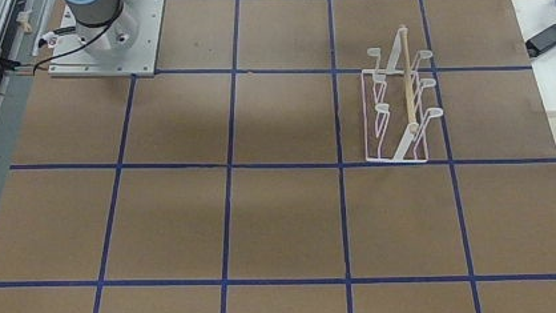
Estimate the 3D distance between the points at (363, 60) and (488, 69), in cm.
30.1
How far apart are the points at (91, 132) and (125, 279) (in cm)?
33.6
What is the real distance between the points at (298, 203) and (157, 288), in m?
0.321
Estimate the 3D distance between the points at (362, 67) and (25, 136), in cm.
79.0
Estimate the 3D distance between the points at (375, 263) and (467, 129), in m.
0.369
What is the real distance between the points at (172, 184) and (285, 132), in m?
0.270
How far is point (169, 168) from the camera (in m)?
1.059
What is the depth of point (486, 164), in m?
1.056
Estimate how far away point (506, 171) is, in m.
1.049
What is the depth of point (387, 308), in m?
0.917
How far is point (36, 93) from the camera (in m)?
1.154
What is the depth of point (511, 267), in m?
0.953
